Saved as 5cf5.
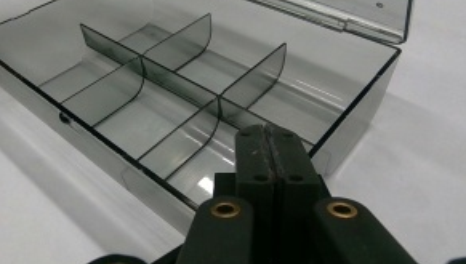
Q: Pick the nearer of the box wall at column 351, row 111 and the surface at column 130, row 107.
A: the box wall at column 351, row 111
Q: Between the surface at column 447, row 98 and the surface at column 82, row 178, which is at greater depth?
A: the surface at column 447, row 98
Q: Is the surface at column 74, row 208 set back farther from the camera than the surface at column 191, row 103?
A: no
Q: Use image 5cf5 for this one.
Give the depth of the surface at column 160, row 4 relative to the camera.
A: 26.1cm
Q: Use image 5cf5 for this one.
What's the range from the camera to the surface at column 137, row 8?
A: 25.9cm
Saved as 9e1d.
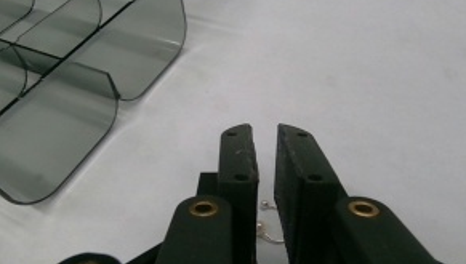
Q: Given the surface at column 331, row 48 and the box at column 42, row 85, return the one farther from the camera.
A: the surface at column 331, row 48
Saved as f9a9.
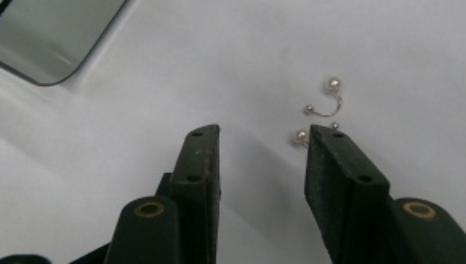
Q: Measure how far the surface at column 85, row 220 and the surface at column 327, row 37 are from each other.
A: 11.0cm
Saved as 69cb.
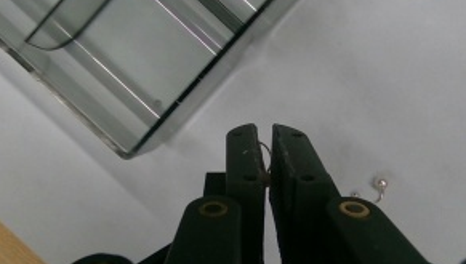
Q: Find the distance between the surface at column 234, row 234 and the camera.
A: 6.4cm
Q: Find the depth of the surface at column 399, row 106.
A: 15.4cm
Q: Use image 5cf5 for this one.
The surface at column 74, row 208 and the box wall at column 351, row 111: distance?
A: 13.0cm
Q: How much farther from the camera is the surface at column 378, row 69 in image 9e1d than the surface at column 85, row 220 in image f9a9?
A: 5.3cm
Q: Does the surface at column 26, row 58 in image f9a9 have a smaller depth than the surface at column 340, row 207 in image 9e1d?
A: no
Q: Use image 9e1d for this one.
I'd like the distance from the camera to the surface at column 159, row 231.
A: 12.9cm
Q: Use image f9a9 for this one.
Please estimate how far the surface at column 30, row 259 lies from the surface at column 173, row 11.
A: 10.2cm
